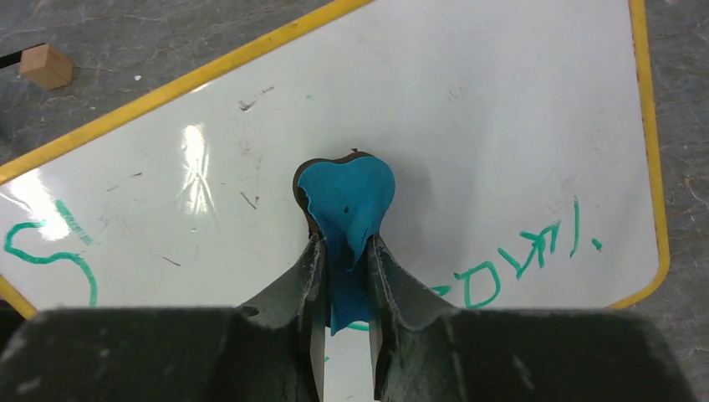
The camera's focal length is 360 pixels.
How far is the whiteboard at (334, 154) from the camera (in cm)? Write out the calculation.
Physical size ≈ 27.1 cm
Edge pixels: (65, 155), (646, 153)
Apparent size = √((646 − 65)² + (155 − 153)²) = 581 px
Distance from the camera = focal length × physical size ÷ apparent size = 360 × 27.1 ÷ 581 = 16.8 cm
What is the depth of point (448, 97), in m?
0.160
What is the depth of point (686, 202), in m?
0.243
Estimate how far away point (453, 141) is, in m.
0.166
